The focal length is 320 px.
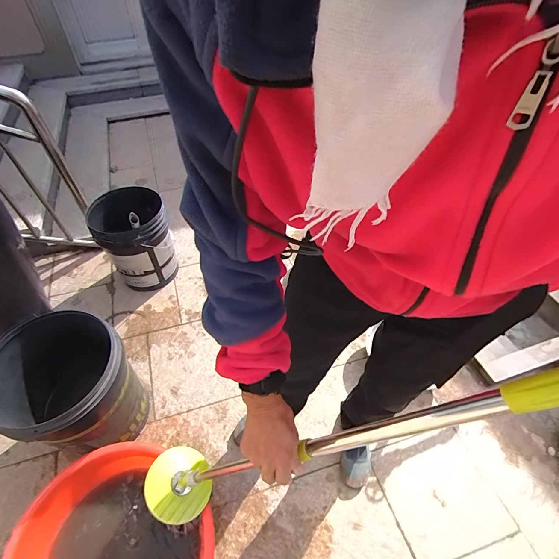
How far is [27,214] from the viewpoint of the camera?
133.3 cm

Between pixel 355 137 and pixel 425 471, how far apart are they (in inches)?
45.39

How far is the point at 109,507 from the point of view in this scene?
81.0cm

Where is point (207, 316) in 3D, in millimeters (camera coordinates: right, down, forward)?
(-94, 48, 404)

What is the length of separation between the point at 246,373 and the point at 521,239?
0.297 m

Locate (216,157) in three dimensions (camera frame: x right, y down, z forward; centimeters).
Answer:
(-4.9, -9.3, 24.8)

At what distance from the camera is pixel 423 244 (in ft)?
0.874

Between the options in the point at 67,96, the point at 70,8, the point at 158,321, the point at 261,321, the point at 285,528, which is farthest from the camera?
the point at 67,96

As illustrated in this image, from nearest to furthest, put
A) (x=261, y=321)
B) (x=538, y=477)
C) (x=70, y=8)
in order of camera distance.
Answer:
(x=261, y=321)
(x=538, y=477)
(x=70, y=8)

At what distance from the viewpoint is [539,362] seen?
49.75 inches

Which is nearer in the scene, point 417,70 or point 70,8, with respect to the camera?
point 417,70

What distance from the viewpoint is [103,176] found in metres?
1.798

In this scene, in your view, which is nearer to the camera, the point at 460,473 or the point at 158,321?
the point at 460,473

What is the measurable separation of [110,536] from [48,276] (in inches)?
42.68

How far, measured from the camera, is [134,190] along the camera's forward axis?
4.120 ft

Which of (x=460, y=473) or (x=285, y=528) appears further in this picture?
(x=460, y=473)

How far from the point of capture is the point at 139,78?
2258 mm

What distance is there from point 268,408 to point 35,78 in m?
2.136

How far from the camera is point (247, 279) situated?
0.352 meters

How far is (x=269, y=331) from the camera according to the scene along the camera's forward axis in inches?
15.26

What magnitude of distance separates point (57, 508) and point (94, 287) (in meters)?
0.900

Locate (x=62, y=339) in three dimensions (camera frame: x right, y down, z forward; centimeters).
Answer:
(-63.9, 17.9, 89.5)

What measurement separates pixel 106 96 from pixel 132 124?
0.225 m
